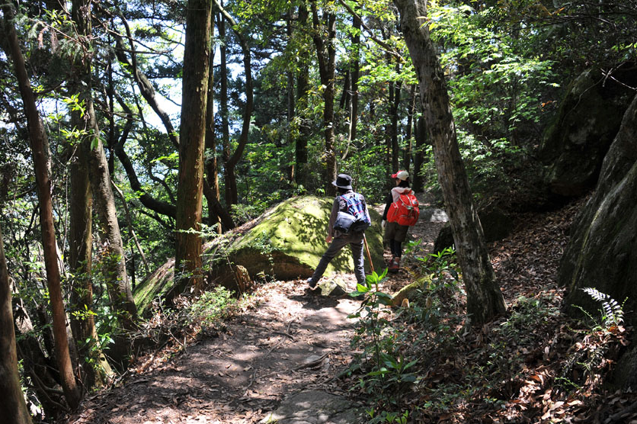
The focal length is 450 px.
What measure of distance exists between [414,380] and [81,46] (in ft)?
19.4

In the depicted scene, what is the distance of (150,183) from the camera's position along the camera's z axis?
71.1ft

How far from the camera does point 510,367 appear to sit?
161 inches

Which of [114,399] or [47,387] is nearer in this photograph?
[114,399]

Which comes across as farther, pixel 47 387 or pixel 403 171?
pixel 403 171

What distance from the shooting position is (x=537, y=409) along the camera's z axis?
3.52m

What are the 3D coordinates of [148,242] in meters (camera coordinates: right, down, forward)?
(-7.85, 1.40, 20.54)

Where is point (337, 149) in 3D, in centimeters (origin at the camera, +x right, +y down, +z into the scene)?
(57, -184, 1319)

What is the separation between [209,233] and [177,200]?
811 millimetres

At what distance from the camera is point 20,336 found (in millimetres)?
6015

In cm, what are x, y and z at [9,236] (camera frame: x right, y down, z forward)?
(-451, 36, 646)

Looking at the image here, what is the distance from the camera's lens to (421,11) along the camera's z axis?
506 centimetres

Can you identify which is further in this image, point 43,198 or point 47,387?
point 47,387

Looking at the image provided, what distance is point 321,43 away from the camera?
41.4 ft

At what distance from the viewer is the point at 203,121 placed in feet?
25.4

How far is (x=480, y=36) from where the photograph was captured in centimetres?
964

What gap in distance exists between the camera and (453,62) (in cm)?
1278

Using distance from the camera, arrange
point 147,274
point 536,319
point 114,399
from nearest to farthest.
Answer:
point 536,319 < point 114,399 < point 147,274

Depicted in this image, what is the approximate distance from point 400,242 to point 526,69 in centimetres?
411

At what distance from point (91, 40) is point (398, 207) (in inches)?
243

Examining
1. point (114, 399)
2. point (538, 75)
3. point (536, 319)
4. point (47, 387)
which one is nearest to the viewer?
point (536, 319)

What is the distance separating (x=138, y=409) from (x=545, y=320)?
463 centimetres

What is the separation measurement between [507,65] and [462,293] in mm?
4762
